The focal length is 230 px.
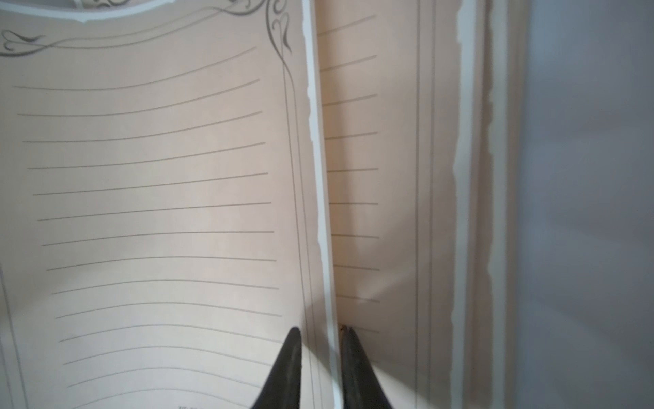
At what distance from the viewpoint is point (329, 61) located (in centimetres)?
8.2

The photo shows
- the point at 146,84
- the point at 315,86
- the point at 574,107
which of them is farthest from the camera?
the point at 146,84

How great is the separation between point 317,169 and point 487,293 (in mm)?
68

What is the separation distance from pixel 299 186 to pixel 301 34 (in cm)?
5.2

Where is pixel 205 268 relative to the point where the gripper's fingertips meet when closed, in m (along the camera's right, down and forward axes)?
(-0.056, -0.022, 0.016)

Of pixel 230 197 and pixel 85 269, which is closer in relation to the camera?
pixel 230 197

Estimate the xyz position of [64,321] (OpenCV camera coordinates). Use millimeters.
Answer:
(-141, 60, 127)

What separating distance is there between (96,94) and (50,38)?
1.31 inches

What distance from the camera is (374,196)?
0.081 metres

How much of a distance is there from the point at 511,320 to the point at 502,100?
6.2 cm

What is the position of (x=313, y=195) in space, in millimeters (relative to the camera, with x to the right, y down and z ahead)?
(-3, -4, 90)

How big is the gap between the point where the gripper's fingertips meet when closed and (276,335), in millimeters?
22

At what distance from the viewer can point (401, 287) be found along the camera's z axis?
0.081 meters

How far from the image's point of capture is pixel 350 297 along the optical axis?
3.47 inches

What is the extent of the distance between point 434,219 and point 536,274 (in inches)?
1.26

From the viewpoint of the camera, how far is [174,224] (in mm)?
115

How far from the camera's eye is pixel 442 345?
0.255 feet

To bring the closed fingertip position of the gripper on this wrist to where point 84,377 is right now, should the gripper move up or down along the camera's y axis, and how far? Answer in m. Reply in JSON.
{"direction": "down", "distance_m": 0.041}

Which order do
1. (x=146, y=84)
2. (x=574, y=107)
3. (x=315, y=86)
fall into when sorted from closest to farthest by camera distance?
(x=574, y=107) → (x=315, y=86) → (x=146, y=84)

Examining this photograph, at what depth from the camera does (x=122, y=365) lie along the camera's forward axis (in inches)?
5.20

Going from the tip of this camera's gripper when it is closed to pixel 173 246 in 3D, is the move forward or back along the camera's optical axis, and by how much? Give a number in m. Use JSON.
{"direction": "forward", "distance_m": 0.021}

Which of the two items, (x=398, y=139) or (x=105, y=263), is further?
(x=105, y=263)

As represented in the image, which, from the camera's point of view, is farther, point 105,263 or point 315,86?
point 105,263

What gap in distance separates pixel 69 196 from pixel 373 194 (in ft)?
0.519

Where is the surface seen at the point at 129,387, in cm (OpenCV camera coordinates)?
(-11.1, 9.8, 13.3)

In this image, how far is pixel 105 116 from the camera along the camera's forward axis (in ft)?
0.385

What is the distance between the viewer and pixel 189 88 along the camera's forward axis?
0.343 ft
